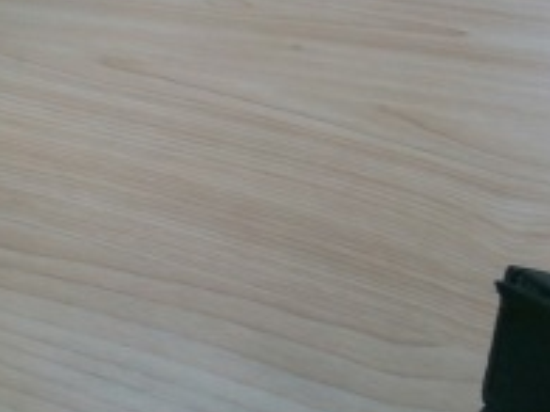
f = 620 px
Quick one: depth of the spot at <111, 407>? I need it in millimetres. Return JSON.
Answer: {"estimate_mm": 157}
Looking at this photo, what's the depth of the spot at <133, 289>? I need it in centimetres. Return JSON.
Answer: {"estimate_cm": 18.3}
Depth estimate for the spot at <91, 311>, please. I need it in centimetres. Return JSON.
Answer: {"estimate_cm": 17.7}
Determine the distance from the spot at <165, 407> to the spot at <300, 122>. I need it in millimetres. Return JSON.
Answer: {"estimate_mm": 122}
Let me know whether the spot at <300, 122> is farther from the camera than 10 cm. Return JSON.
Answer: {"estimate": true}
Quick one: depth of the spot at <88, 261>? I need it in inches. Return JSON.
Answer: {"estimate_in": 7.4}
